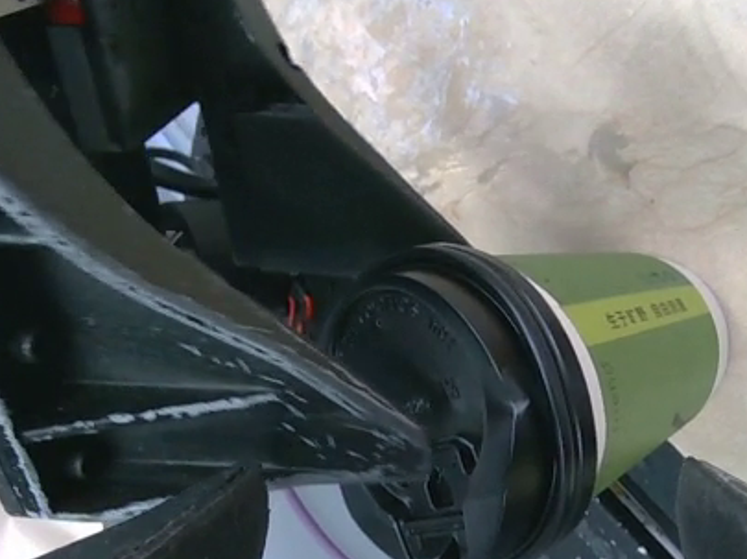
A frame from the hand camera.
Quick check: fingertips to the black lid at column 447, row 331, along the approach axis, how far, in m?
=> Around 0.033 m
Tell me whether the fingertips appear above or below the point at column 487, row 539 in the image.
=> Above
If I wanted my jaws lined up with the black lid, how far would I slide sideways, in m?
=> Left by 0.005 m
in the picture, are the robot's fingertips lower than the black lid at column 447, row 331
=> Yes
